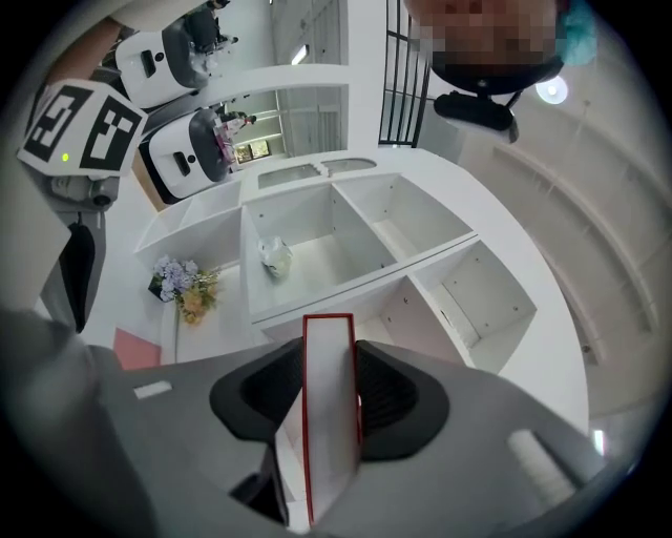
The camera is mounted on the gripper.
camera-to-small pale ornament at pixel (275, 256) distance (inches): 19.2
point (311, 143) depth value (inches): 122.3
depth to point (374, 185) (inches): 24.0
direct distance point (470, 309)–point (248, 159) (inches): 302.3
distant one of point (331, 378), point (248, 159): point (248, 159)
camera depth of point (225, 319) (inches): 18.9
point (457, 232) camera depth (inches): 17.6
distance camera to point (470, 309) (inches): 17.5
